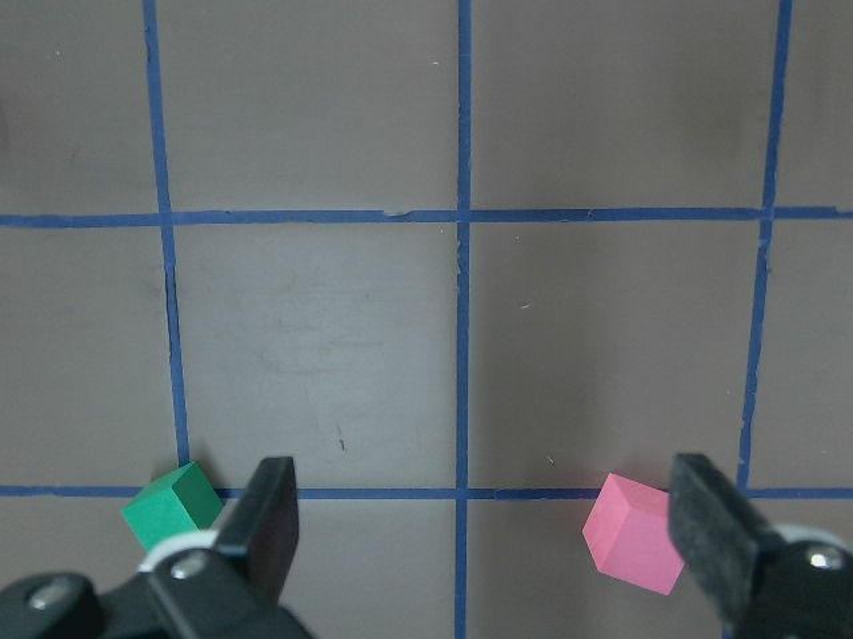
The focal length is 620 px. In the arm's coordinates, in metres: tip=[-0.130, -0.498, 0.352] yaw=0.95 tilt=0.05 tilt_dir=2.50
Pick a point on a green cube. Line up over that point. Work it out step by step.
Green cube: at (179, 502)
Going straight down, the gripper lands at: (461, 297)
Gap right in the image ≈ -0.220 m
Gap up in the image ≈ -0.150 m
Image right, in the arm's axes = (cos(yaw), sin(yaw)) = (cos(0.95), sin(0.95)) = (0.582, 0.813)
Image up, in the arm's axes = (-sin(yaw), cos(yaw)) = (-0.813, 0.582)
Move = gap right * image right + gap up * image up = -0.220 * (0.582, 0.813) + (-0.150) * (-0.813, 0.582) = (-0.006, -0.266) m
Target = tip + move = (-0.130, -0.498) + (-0.006, -0.266) = (-0.136, -0.764) m
Length of the move = sqrt((-0.006)^2 + (-0.266)^2) = 0.266 m
Already lined up (within 0.02 m)? 0.266 >= 0.02, so no
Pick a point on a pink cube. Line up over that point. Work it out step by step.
Pink cube: at (627, 533)
Going straight down, the gripper lands at: (461, 297)
Gap right in the image ≈ 0.123 m
Gap up in the image ≈ -0.172 m
Image right, in the arm's axes = (cos(yaw), sin(yaw)) = (cos(0.95), sin(0.95)) = (0.582, 0.813)
Image up, in the arm's axes = (-sin(yaw), cos(yaw)) = (-0.813, 0.582)
Move = gap right * image right + gap up * image up = 0.123 * (0.582, 0.813) + (-0.172) * (-0.813, 0.582) = (0.211, 0.000) m
Target = tip + move = (-0.130, -0.498) + (0.211, 0.000) = (0.081, -0.498) m
Length of the move = sqrt(0.211^2 + 0.000^2) = 0.211 m
Already lined up (within 0.02 m)? 0.211 >= 0.02, so no
